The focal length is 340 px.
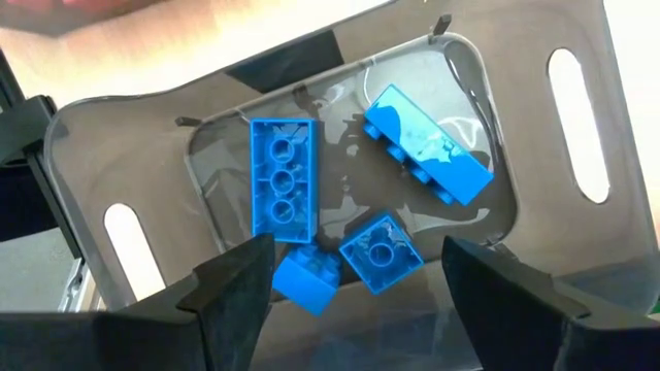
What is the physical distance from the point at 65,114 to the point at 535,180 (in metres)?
0.220

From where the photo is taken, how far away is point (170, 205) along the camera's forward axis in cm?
18.8

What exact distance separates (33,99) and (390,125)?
0.220 meters

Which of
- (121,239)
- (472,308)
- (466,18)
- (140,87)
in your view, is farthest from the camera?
(140,87)

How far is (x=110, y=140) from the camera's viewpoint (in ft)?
0.477

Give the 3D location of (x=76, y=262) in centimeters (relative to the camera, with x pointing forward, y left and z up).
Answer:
(22.6, 17.4, -5.1)

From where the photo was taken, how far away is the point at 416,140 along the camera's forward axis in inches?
6.06

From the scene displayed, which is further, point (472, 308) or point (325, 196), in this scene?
point (325, 196)

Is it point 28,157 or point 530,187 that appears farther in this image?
point 28,157

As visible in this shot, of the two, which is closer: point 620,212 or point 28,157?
point 620,212

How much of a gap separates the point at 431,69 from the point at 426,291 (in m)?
0.128

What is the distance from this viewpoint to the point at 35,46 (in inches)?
8.16

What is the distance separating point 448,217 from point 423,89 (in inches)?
2.91

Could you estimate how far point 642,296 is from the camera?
0.577 ft

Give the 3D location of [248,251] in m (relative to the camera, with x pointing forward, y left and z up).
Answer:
(0.086, 0.022, -0.016)

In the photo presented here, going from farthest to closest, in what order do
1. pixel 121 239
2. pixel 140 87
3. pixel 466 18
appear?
pixel 140 87 > pixel 466 18 > pixel 121 239

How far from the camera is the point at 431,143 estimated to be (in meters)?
0.153

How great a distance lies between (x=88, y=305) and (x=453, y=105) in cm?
25.4

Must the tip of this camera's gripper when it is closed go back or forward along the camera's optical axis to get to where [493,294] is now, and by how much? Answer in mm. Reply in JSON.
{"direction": "back", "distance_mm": 28}

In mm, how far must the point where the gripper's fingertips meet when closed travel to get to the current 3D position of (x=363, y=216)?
90

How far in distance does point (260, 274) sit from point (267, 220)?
95mm

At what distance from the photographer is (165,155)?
0.197 meters

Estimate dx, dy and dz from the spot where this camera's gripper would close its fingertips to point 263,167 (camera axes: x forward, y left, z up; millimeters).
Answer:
(66, 47, 29)

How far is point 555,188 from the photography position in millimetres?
183

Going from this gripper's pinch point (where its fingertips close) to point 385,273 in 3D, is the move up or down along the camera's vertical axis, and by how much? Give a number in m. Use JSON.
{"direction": "down", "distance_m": 0.028}

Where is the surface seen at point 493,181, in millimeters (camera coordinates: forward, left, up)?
(186, -90, 3)

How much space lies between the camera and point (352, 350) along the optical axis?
0.693 ft
